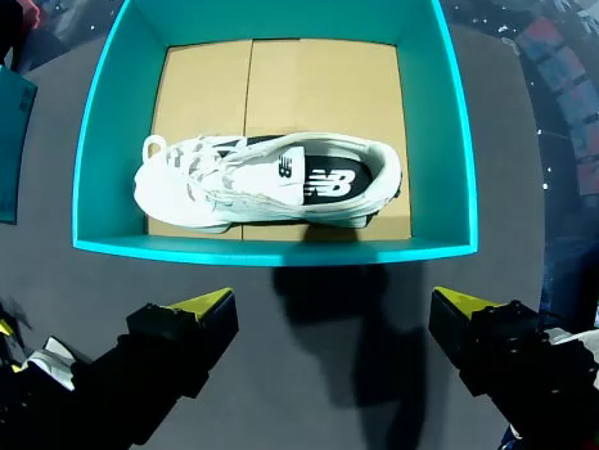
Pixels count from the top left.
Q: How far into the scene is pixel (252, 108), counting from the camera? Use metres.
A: 0.327 metres.
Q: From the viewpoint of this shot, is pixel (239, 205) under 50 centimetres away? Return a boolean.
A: True
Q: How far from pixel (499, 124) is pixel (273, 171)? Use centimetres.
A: 37.0 centimetres.
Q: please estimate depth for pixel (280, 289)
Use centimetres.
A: 33.5 centimetres.
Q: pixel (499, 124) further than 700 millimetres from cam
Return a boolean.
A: False
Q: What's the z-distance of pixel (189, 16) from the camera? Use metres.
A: 0.258 metres.
